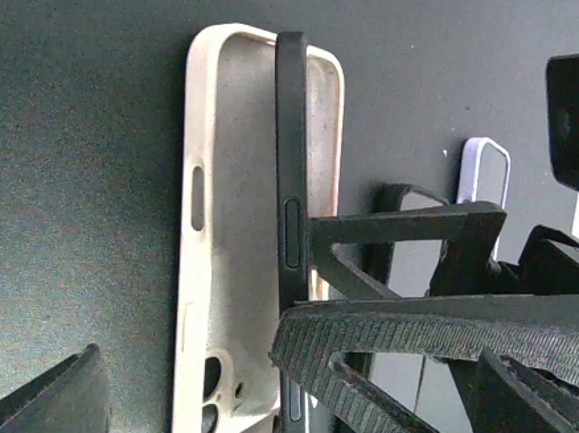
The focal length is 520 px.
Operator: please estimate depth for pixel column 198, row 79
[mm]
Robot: 149 millimetres
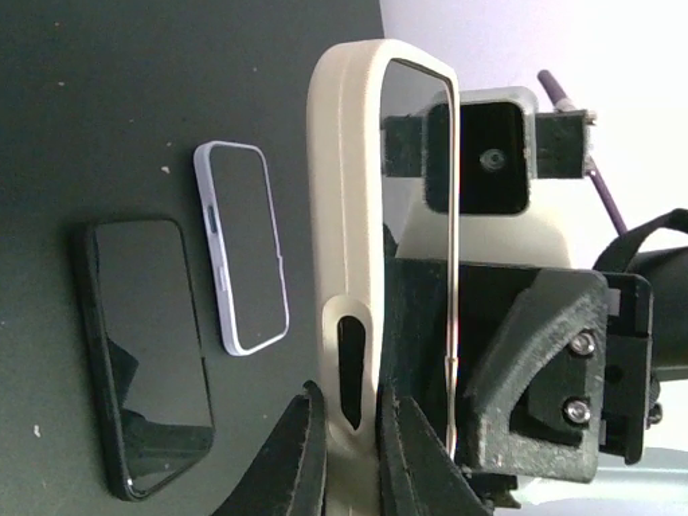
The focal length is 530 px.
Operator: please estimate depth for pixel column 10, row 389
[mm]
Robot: 233 millimetres
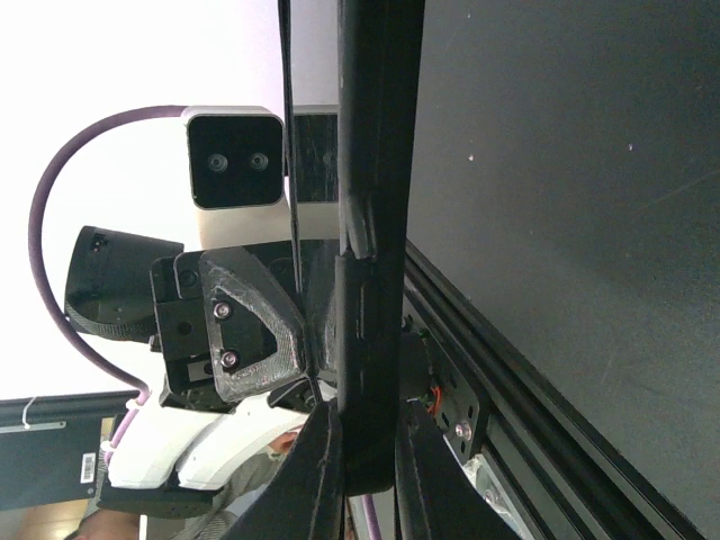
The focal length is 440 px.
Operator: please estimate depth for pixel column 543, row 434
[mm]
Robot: 267 millimetres
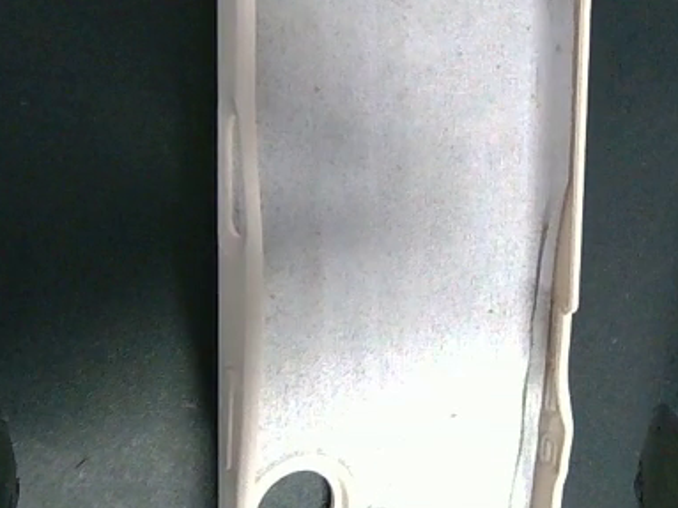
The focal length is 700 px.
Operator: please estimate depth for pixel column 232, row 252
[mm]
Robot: 120 millimetres
